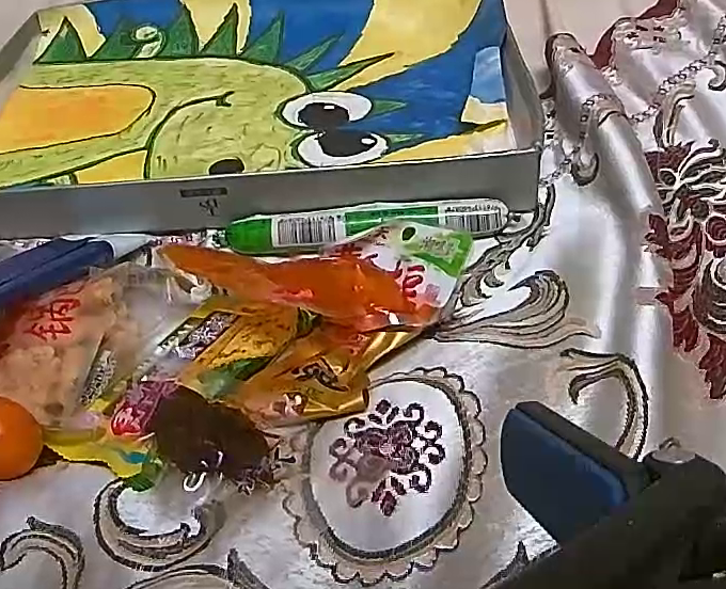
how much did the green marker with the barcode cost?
Can't tell the price of the green marker from the photo.
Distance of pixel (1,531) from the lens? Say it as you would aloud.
twenty-three centimetres
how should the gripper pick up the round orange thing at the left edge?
Close gently around its sides with light force so it doesn't get squashed or roll away.
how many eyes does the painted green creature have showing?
Two eyes.
